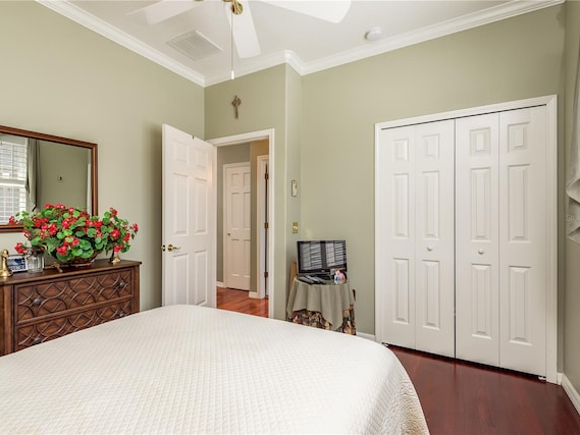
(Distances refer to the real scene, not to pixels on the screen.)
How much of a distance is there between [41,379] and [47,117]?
6.82 feet

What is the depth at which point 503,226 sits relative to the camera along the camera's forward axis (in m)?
2.57

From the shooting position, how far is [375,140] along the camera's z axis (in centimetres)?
303

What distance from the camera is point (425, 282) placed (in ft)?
9.39

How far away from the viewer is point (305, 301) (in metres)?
2.78

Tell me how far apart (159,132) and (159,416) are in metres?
2.92

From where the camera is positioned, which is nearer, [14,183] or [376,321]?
[14,183]

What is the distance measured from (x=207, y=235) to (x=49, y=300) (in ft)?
5.57

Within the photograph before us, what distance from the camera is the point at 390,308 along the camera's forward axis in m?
3.01

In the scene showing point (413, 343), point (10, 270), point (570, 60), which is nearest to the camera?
point (10, 270)

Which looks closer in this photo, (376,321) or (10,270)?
(10,270)

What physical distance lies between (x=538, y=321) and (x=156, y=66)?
398 centimetres

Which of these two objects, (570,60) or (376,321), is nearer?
(570,60)

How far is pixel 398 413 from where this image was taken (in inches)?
46.3

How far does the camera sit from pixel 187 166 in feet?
10.4

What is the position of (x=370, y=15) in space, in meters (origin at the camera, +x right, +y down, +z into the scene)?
(0.64, -1.63, 2.59)

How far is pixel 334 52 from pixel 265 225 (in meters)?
2.55

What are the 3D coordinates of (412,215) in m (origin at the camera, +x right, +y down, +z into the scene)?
(1.09, -0.02, 2.91)

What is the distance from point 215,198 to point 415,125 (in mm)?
2207

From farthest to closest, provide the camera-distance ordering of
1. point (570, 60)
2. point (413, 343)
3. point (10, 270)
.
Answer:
point (413, 343) > point (570, 60) > point (10, 270)

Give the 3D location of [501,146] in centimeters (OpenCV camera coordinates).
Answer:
(165, -56, 257)

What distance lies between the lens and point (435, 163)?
110 inches

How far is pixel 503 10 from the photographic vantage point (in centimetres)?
253
